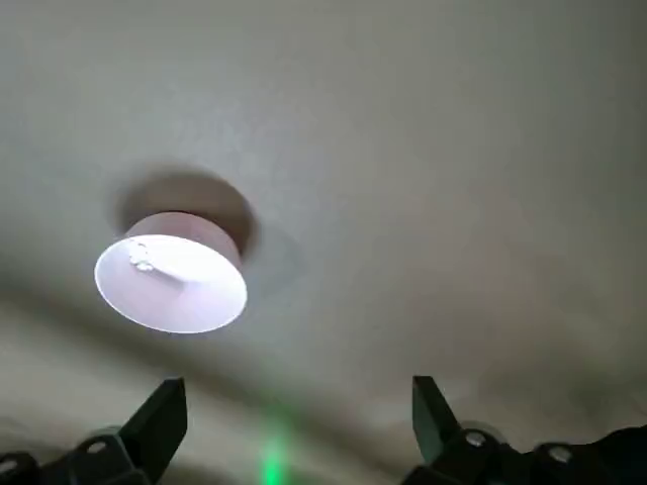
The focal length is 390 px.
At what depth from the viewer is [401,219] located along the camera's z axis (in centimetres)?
34.3

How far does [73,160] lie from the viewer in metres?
0.294

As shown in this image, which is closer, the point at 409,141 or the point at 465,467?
the point at 465,467

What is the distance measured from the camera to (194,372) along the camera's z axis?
1.626 feet

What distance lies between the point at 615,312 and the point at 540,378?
144 mm

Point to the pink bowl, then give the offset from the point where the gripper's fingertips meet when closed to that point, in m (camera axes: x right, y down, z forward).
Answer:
[173, 284], offset (-0.134, -0.017, 0.211)

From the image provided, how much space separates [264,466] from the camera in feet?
2.342

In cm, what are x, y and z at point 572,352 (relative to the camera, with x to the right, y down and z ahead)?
(31.6, 13.8, 49.5)

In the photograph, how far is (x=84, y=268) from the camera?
36.9cm

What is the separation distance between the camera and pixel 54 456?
0.653 metres

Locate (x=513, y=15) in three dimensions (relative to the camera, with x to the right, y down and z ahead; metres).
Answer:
(0.116, -0.141, 0.239)

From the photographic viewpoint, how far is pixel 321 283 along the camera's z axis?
1.291ft

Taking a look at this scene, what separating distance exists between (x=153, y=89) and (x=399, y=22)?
0.166 metres

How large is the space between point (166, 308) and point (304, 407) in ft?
0.977

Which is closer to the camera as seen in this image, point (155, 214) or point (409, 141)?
point (409, 141)

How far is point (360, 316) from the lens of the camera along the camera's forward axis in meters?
0.431

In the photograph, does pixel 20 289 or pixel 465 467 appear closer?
pixel 465 467

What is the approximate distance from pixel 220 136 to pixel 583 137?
0.273 metres
